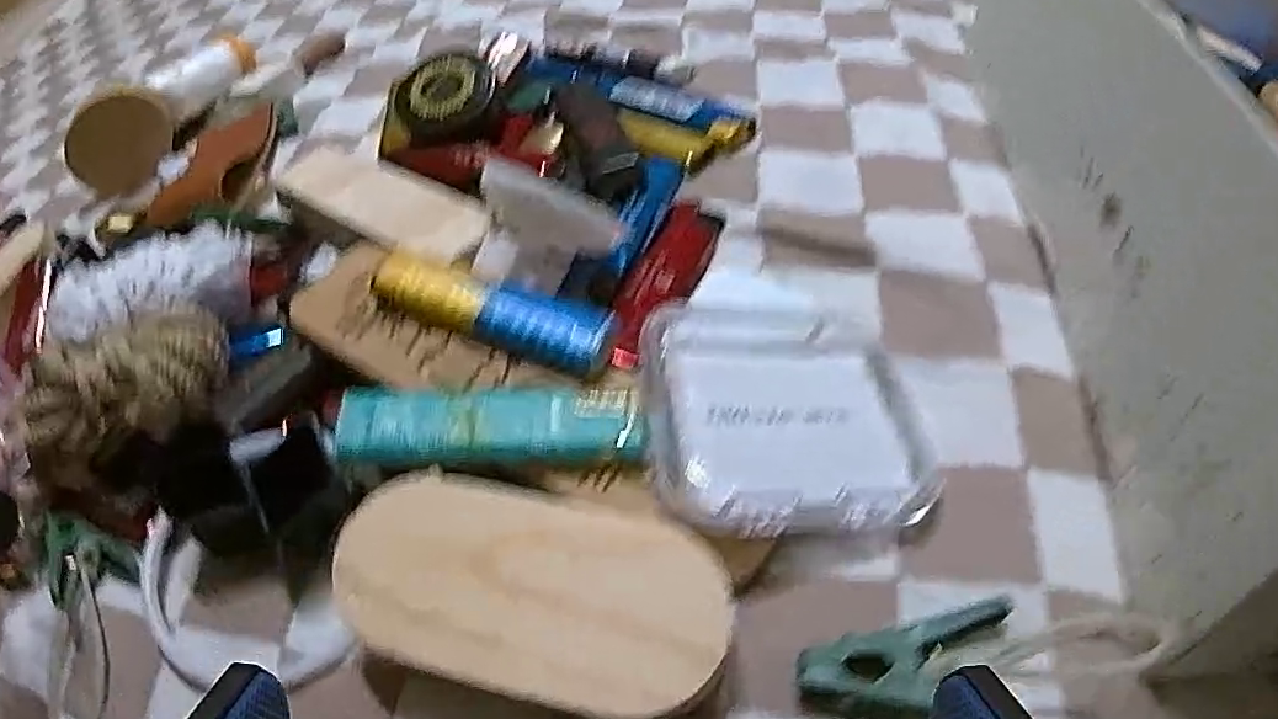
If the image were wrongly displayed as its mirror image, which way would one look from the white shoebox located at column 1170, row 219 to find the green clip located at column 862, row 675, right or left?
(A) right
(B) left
(A) right

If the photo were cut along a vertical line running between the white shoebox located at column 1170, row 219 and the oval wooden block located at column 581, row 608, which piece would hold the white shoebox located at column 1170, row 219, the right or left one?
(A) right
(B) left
(A) right

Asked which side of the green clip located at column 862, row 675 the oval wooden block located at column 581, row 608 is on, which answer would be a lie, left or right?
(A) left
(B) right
(B) right

